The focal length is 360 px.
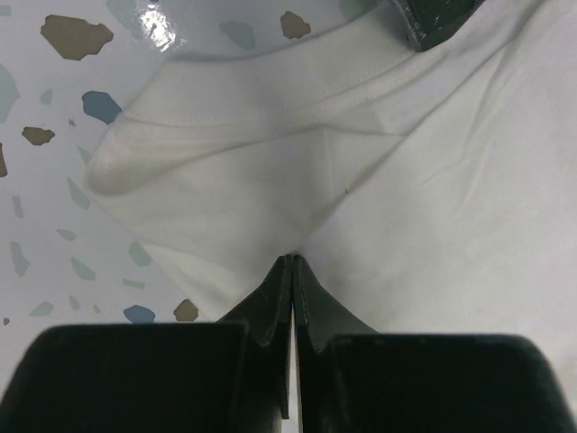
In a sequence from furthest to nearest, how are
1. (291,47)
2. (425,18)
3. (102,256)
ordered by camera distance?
(102,256) → (291,47) → (425,18)

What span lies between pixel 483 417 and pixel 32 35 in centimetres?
17.7

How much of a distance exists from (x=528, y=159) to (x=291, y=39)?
102 mm

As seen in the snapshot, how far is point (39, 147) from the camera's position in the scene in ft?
0.486

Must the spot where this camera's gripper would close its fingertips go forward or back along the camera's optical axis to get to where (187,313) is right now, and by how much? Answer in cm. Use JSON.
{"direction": "forward", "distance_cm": 2.6}

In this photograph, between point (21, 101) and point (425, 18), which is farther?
point (21, 101)

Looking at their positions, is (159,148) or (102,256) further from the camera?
(102,256)

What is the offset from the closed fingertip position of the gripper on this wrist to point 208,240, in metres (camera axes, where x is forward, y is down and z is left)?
(0.003, -0.010, 0.036)

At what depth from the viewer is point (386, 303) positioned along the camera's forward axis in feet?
0.526

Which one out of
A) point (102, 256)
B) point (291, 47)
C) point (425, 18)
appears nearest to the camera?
point (425, 18)

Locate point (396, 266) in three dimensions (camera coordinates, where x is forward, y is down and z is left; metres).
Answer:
(0.154, 0.019, -0.044)

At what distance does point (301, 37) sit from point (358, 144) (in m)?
0.044

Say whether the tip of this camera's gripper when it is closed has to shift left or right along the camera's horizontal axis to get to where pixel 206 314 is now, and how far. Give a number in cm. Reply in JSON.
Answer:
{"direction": "left", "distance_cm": 4.1}

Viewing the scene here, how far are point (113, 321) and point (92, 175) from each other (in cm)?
8.1

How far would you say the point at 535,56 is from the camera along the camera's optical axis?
0.408 feet

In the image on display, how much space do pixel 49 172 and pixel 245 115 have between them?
0.091m

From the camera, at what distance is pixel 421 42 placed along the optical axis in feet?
0.366

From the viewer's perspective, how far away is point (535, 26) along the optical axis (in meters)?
0.121

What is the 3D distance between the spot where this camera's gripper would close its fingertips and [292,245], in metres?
0.008

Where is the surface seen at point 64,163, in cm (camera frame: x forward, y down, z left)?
(15.0, -2.5, 9.9)

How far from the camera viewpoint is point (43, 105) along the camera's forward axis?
141 millimetres

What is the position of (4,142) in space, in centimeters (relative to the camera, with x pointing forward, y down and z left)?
(14.8, -3.3, 12.3)

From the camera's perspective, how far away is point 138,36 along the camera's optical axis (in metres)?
0.130

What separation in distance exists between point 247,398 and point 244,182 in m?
0.109

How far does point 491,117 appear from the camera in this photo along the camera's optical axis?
0.433ft

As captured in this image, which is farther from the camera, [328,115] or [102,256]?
[102,256]

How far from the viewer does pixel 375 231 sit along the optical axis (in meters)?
0.148
